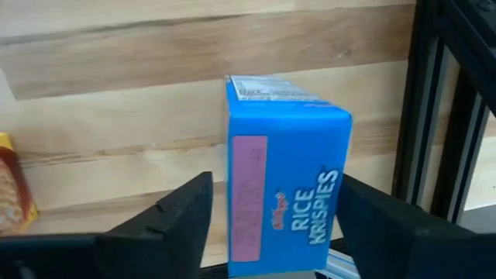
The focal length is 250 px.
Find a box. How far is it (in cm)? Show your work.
Position in the image: (290, 130)
Endpoints: (227, 175), (342, 175)
Apparent size = 342 - 227 = 115 px
Physical size: about 4.3 cm
Depth = focal length * physical size / apparent size = 250 * 4.3 / 115 = 9.3 cm
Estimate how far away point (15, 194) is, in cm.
17.6
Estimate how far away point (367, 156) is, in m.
0.246
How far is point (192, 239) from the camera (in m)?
0.080
